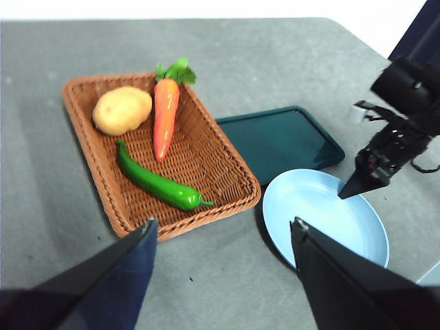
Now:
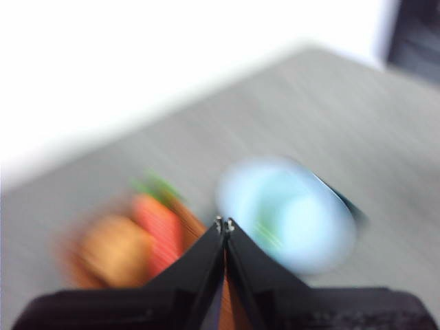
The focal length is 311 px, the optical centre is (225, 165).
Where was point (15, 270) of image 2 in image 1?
[3, 95]
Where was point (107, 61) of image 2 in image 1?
out of view
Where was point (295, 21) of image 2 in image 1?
out of view
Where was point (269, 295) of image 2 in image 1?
on the gripper
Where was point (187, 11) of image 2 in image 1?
out of view
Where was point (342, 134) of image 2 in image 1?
[345, 93]
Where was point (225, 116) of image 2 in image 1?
[243, 41]
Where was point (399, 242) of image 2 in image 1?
hidden
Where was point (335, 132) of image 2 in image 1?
[340, 90]
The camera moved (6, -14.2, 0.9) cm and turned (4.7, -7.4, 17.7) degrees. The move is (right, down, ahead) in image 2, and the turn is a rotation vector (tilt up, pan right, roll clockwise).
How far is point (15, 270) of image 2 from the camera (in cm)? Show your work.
In image 1: (3, 95)
Lens distortion: small
Without the rotation = (3, 95) rotated by (-4.7, 7.4, -17.7) degrees = (54, 184)
Disparity in y = 184 - 270 = -86 px
Pixels from centre = 184 - 165 = 19 px
Depth = (focal length * move down - pixels from centre * move ahead) / disparity = (311 * (-14.2) - 19 * 0.9) / (-86) = (-4416.2 - 17.1) / (-86) = -4433.3 / (-86) = 51.6 cm
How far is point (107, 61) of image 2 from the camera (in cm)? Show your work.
In image 1: out of view, so can't triangulate
Estimated depth ~ 67.5 cm
